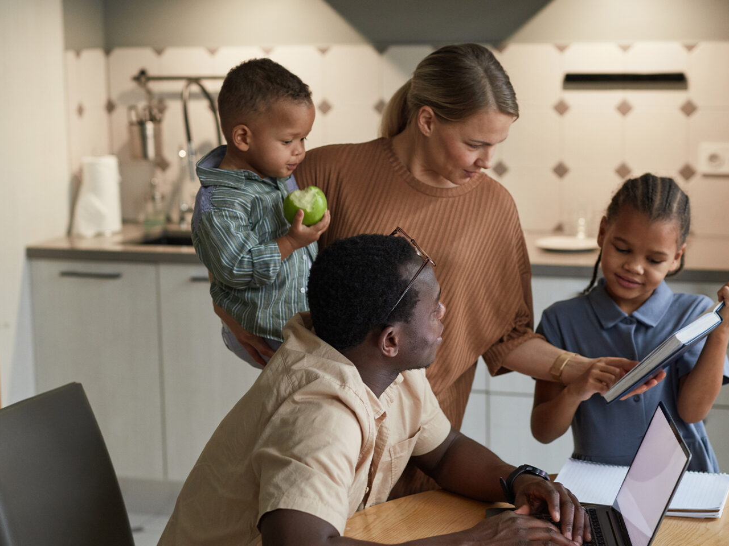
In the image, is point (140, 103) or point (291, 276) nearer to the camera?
point (291, 276)

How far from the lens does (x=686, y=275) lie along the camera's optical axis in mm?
2486

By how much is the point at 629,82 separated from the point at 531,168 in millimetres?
421

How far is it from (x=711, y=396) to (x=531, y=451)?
125 centimetres

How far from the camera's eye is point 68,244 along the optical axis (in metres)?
3.05

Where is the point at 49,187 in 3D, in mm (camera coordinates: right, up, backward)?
(-1091, 295, -3177)

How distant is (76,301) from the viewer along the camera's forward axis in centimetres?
299

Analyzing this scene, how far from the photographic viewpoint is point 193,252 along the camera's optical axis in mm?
2788

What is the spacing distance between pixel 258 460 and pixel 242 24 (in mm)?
2428

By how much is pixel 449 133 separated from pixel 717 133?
1687 millimetres

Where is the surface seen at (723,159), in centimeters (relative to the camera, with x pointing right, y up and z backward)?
(115, 36, -290)

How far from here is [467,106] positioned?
151cm

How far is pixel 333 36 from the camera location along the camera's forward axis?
317 cm

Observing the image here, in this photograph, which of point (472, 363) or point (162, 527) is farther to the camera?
point (162, 527)

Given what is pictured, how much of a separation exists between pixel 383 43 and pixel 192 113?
745mm

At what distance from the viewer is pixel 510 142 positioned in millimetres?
3099

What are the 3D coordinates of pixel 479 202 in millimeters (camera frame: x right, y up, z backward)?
(215, 132, -1692)

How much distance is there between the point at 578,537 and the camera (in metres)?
1.20

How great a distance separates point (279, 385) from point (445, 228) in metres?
0.60

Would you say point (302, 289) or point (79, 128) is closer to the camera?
point (302, 289)

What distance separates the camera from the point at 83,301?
2.98m
